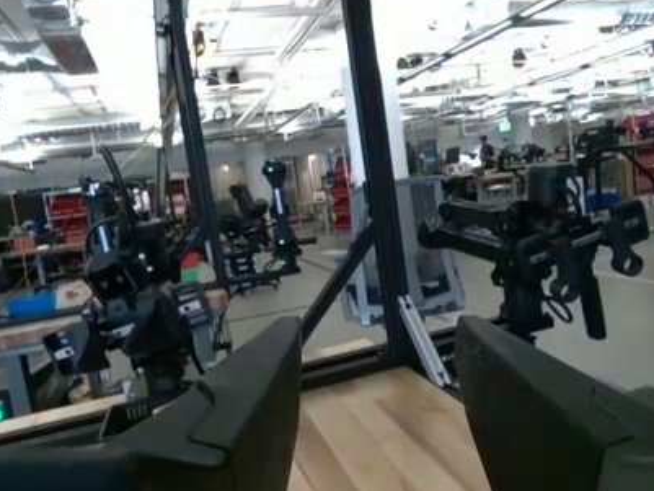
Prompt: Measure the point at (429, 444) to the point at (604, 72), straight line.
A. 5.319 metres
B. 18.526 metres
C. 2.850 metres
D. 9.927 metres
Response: A

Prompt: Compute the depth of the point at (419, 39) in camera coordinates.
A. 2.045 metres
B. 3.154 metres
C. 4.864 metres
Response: C

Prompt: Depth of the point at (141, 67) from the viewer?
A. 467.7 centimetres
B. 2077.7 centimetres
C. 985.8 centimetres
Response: A

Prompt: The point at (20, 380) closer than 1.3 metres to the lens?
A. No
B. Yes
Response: A

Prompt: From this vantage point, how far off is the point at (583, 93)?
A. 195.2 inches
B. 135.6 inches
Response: A

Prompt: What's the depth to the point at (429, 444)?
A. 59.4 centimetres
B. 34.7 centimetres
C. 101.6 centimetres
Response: A

